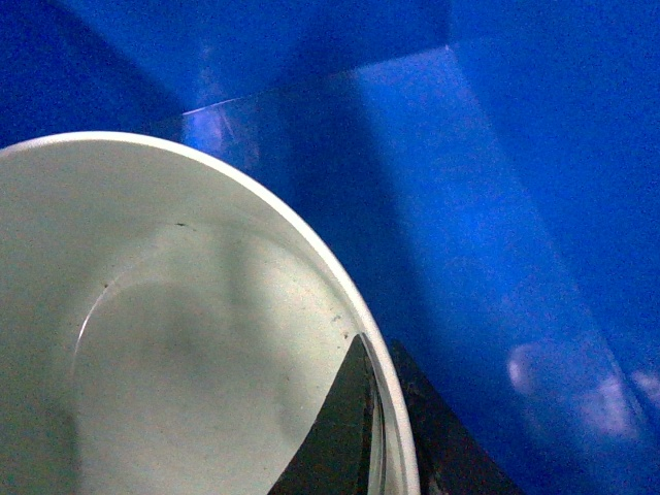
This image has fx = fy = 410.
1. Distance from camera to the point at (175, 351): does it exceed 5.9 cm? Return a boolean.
True
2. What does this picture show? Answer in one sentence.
A close-up view of a pale, off-white round container with a smooth rim, with a dark gripper tip at its edge and a blurry blue surface behind it.
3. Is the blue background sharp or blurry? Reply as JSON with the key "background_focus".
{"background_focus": "blurry"}
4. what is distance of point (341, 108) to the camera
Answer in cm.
37.2 cm
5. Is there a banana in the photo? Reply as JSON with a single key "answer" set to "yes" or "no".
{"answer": "no"}
